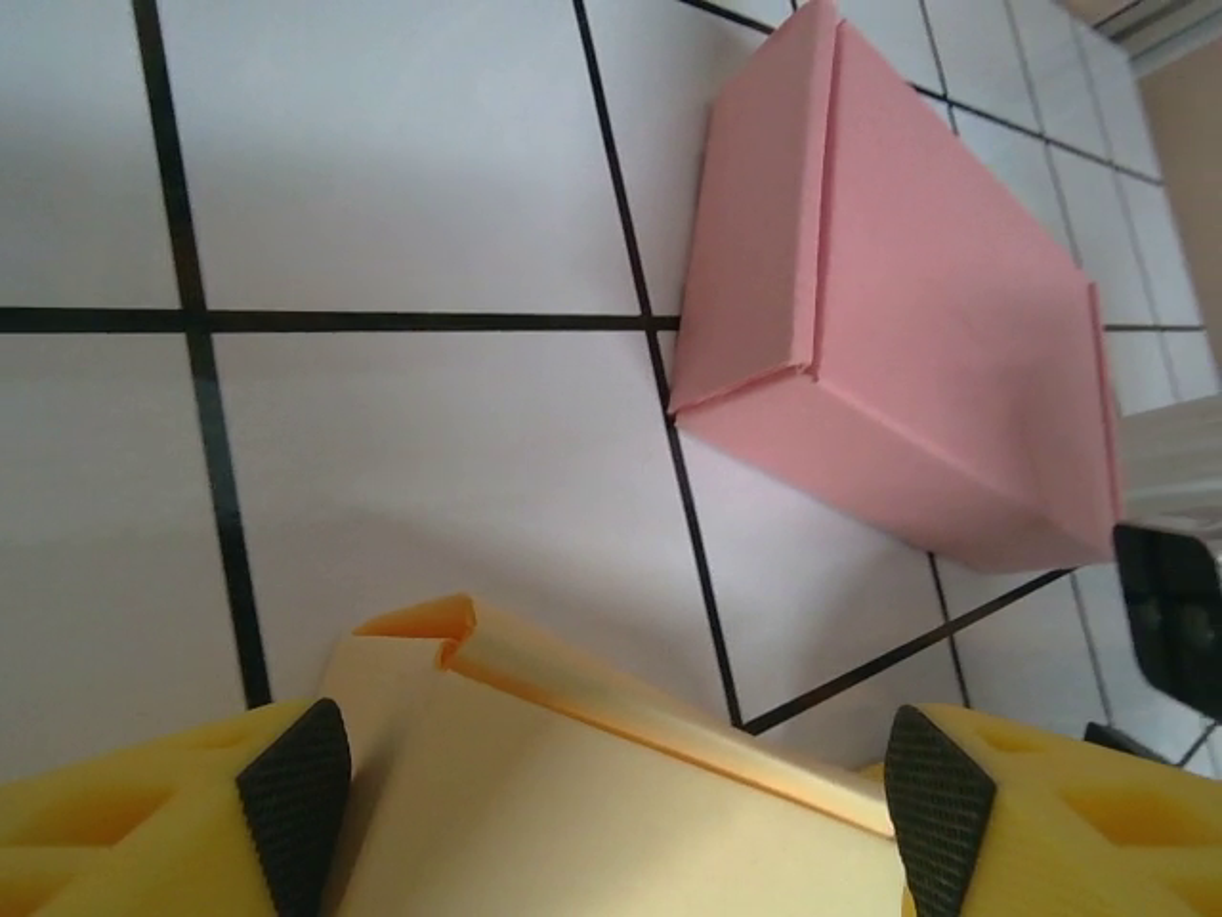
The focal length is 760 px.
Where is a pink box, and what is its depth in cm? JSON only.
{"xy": [898, 325], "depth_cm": 17.4}
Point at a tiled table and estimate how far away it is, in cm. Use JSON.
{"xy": [382, 153], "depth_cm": 14.9}
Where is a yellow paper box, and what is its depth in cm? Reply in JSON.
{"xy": [573, 767], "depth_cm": 10.0}
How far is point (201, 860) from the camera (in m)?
0.064
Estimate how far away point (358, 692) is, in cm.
11.1
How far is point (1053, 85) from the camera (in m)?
0.406
